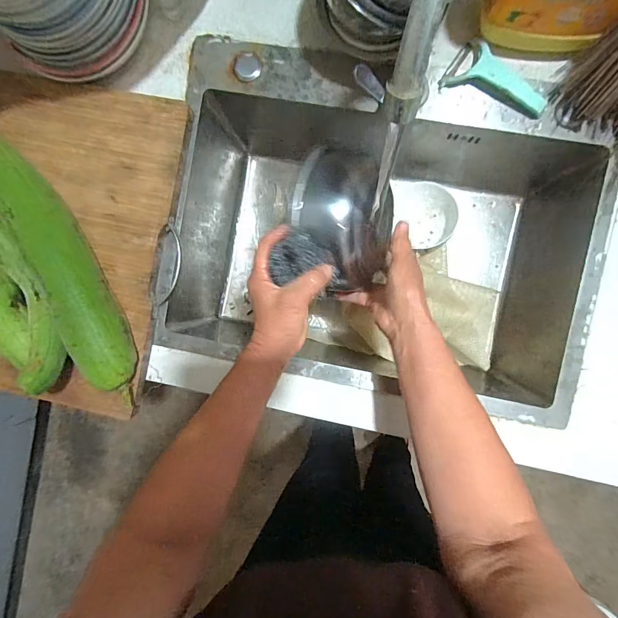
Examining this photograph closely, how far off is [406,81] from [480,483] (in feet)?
1.044

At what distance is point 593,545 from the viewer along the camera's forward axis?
1138mm

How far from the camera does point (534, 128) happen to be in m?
0.448

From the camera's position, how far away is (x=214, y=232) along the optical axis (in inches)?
23.97

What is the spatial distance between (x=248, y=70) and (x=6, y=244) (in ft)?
1.246

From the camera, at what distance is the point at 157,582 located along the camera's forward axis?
0.946ft

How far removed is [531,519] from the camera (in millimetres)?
291

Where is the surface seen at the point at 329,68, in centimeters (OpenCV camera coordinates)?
(2.7, -31.5, 47.3)

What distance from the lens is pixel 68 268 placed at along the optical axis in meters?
0.425

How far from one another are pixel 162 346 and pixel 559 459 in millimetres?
610

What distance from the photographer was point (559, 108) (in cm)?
44.3

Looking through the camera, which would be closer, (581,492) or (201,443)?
(201,443)

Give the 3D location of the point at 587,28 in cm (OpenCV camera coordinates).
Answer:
(30.0, -30.3, 38.7)

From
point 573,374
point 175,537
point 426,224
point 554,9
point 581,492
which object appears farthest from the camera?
point 581,492

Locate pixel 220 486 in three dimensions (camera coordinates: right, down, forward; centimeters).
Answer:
(-8.7, 17.5, 35.2)

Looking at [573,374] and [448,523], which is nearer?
[448,523]

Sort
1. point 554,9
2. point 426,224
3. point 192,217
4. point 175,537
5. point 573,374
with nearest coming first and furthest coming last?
point 175,537 < point 554,9 < point 573,374 < point 192,217 < point 426,224

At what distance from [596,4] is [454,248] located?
0.368m

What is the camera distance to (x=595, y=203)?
1.476 feet

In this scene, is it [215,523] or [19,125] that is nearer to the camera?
[215,523]

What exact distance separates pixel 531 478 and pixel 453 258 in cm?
90.1

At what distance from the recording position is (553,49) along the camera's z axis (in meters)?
0.424

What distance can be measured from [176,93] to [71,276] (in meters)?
0.280
